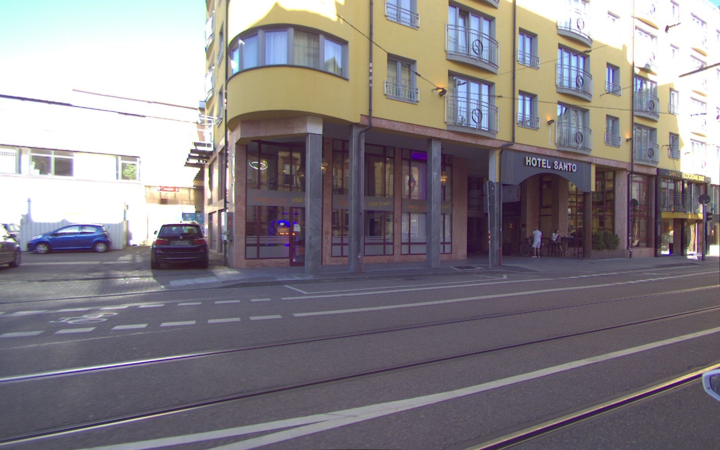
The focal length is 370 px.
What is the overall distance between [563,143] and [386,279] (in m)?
12.6

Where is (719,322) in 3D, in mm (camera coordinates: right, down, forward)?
(5869, 1498, 6080)

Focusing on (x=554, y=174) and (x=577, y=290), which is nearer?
(x=577, y=290)

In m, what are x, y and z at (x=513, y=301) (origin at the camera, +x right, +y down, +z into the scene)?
(3.18, 1.50, 7.79)

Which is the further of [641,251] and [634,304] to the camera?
[641,251]

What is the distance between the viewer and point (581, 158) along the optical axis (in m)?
19.4

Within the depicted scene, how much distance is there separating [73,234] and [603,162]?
2823 cm

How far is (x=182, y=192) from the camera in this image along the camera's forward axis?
28910 mm

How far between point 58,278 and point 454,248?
1571 centimetres

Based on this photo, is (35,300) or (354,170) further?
(354,170)

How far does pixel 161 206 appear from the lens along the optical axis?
1110 inches

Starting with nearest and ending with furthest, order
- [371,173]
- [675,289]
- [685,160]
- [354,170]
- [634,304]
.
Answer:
[634,304], [675,289], [354,170], [371,173], [685,160]

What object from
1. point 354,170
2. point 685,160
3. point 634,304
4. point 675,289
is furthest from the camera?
point 685,160

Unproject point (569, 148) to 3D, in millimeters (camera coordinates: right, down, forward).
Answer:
(10294, -3795, 18398)

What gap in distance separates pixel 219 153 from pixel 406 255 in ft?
32.6

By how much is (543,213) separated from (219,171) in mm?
19521

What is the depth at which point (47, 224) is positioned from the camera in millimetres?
19690

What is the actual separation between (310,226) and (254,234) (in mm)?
3035

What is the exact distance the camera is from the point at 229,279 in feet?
35.1

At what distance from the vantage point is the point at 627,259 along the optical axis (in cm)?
1873

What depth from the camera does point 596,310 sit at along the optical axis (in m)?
7.05

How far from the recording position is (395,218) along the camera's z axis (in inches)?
670

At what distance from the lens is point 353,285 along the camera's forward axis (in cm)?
1046
